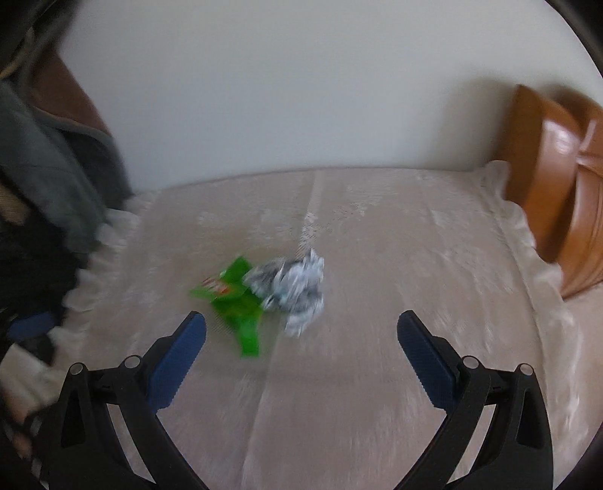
Question: Does this frame include the wrapper? (Y/N)
Answer: Y

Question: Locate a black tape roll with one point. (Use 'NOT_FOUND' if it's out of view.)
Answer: NOT_FOUND

Question: Is point [228, 273] nearer the camera than point [191, 184] is? (Y/N)
Answer: Y

Question: Not the pixel distance, the real one: how far is point [218, 111] from point [422, 132]? A rough figure will do. Say it as you would aloud.
Answer: three hundred nine millimetres

